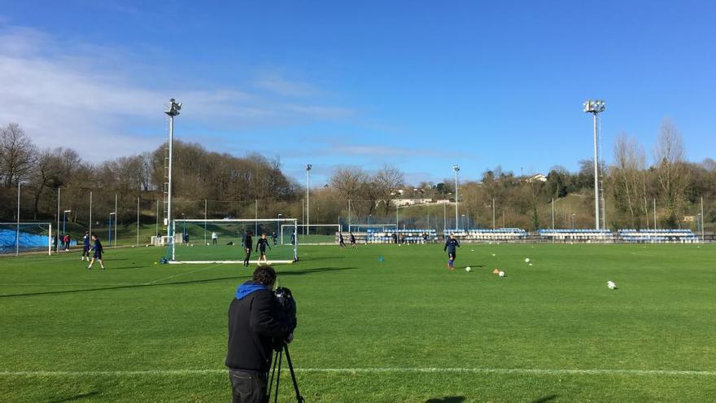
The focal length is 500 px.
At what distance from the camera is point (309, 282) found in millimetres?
17828

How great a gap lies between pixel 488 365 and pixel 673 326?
4.86 metres

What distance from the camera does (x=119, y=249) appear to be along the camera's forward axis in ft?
150

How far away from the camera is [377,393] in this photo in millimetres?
5812

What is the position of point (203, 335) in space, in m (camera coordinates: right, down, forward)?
(-2.75, 2.38, 8.96)

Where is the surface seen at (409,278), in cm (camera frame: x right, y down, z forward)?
(191, 285, 1852)

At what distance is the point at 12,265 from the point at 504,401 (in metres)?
30.7

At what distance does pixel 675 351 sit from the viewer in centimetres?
763

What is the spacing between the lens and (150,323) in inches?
395

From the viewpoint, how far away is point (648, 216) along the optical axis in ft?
230

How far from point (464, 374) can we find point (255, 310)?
3.64m

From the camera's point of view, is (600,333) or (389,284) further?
(389,284)

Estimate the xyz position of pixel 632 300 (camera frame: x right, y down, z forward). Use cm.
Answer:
(708, 254, 1293)

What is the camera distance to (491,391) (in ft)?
19.2

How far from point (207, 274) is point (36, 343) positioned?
41.4 feet

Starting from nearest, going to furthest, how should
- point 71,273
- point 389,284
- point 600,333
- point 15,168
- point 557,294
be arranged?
point 600,333, point 557,294, point 389,284, point 71,273, point 15,168

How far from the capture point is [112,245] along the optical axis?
55844 millimetres

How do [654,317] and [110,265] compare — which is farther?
[110,265]

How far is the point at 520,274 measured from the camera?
19.8m

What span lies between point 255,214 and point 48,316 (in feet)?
202

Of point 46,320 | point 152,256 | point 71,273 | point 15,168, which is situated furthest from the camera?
point 15,168

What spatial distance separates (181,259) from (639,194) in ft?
212

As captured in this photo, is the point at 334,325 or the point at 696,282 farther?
the point at 696,282
